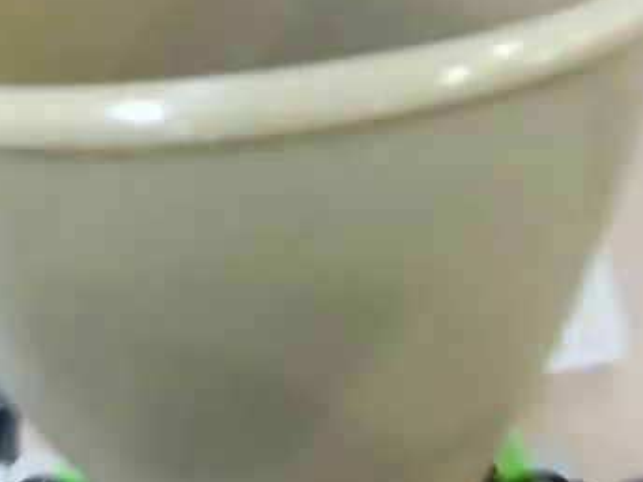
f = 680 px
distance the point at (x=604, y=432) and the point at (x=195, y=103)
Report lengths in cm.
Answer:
Somewhere around 41.1 cm.
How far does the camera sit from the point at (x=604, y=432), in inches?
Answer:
15.2 in from the camera.
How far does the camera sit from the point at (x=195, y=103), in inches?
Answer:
That's 1.6 in.
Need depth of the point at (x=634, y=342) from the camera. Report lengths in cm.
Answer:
Depth: 40.0 cm.
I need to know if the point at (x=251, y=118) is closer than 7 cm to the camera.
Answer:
yep
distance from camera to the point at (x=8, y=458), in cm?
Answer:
61.3 cm or so.
